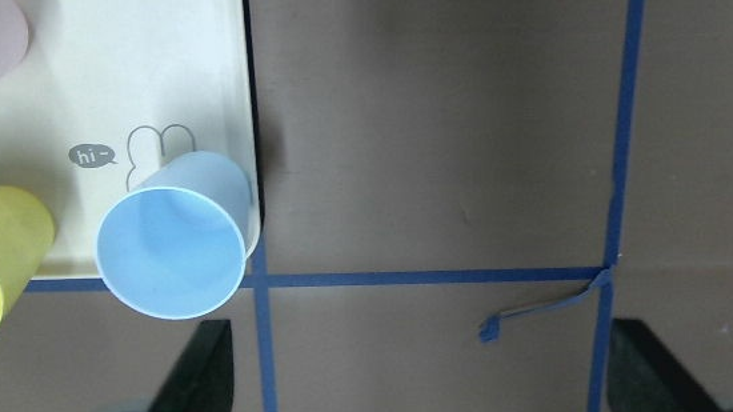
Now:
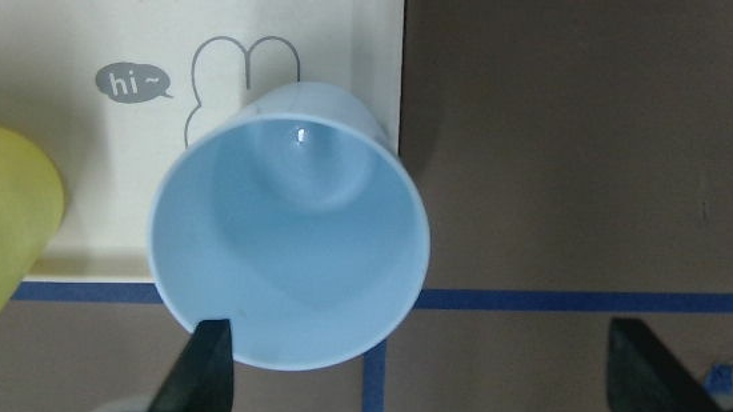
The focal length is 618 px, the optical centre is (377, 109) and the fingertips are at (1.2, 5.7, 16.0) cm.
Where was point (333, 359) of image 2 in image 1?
[202, 313]
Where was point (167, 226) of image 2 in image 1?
[107, 244]
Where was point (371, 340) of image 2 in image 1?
[221, 303]
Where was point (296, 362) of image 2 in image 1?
[181, 314]
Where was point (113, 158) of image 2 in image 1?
[83, 201]
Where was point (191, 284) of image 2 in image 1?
[124, 275]
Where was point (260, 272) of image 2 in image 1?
[168, 267]
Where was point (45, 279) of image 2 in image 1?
[46, 278]
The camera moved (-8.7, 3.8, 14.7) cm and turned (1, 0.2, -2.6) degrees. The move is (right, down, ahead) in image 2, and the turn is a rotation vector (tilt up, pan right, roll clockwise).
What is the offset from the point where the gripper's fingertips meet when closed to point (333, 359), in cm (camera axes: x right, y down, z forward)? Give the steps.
Match in image 1: (202, 313)
Lens distortion: small
With the camera's turn undone = (202, 313) rotated by (-1, -0.2, 2.6) degrees = (189, 317)
Disparity in x = 189 - 333 = -144 px
Pixels from centre = 189 - 377 = -188 px
Depth = (focal length × move right - pixels from centre × move ahead) / disparity = (618 × (-8.7) - (-188) × 14.7) / (-144) = (-5376.6 - (-2763.6)) / (-144) = -2613 / (-144) = 18.1 cm
Right of the camera = (x - centre x) × depth / focal length = (333 - 377) × 18.1 / 618 = -1.3 cm
Down from the camera = (y - centre y) × depth / focal length = (359 - 109) × 18.1 / 618 = 7.3 cm
Offset = (right, down, depth) - fingertips = (-1.3, 7.3, 18.1) - (1.2, 5.7, 16.0) = (-2.5, 1.6, 2.1) cm
Between the fingers? no
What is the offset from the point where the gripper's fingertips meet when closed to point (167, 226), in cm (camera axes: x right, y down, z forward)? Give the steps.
Match in image 1: (107, 244)
Lens distortion: small
With the camera's turn undone = (107, 244) rotated by (-1, -0.2, 2.6) degrees = (97, 243)
Disparity in x = 97 - 167 = -70 px
Pixels from centre = 97 - 377 = -280 px
Depth = (focal length × move right - pixels from centre × move ahead) / disparity = (618 × (-8.7) - (-280) × 14.7) / (-70) = (-5376.6 - (-4116)) / (-70) = -1260.6 / (-70) = 18.0 cm
Right of the camera = (x - centre x) × depth / focal length = (167 - 377) × 18.0 / 618 = -6.1 cm
Down from the camera = (y - centre y) × depth / focal length = (226 - 109) × 18.0 / 618 = 3.4 cm
Offset = (right, down, depth) - fingertips = (-6.1, 3.4, 18.0) - (1.2, 5.7, 16.0) = (-7.3, -2.3, 2.0) cm
Between the fingers? no
